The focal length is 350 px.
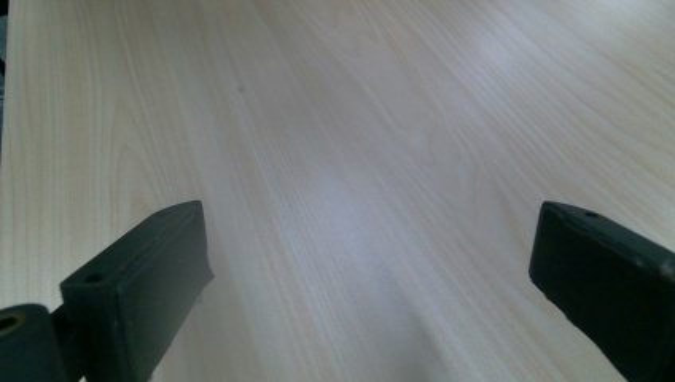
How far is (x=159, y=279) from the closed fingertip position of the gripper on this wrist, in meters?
0.06

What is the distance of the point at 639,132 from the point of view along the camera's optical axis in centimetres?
21.5

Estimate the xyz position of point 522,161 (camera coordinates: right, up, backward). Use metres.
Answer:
(0.110, 0.017, -0.205)

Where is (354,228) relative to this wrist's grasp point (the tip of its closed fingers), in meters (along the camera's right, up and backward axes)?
(0.000, -0.013, -0.071)

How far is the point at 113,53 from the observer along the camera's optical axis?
0.839ft

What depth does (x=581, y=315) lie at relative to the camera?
7.7 cm

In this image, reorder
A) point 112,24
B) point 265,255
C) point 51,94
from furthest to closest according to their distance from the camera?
1. point 112,24
2. point 51,94
3. point 265,255

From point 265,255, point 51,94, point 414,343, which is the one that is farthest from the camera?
point 51,94

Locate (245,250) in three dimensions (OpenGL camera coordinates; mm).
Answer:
(-47, -31, -177)

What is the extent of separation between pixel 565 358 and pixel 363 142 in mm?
147

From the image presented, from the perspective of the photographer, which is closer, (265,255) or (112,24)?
(265,255)

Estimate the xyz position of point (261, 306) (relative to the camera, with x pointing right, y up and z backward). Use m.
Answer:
(-0.035, -0.055, -0.163)

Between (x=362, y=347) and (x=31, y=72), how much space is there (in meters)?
0.29

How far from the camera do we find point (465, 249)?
0.18 metres

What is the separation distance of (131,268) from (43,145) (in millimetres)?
210

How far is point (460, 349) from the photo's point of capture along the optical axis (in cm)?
15.3

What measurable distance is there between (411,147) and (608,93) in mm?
146

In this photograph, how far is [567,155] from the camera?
0.21 m

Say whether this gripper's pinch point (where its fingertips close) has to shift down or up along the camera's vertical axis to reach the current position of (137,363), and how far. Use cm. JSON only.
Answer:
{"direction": "down", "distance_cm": 2.6}

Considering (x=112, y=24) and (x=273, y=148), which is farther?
(x=112, y=24)

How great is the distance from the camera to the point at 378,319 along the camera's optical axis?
0.525ft

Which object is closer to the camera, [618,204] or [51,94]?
[618,204]

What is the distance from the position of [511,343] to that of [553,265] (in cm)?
9.0

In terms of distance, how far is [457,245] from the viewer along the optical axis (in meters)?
0.18

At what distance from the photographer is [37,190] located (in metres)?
0.20

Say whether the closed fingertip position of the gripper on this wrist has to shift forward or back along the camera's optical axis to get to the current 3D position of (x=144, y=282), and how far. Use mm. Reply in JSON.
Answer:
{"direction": "back", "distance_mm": 46}

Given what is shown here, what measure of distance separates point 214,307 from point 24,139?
171 millimetres
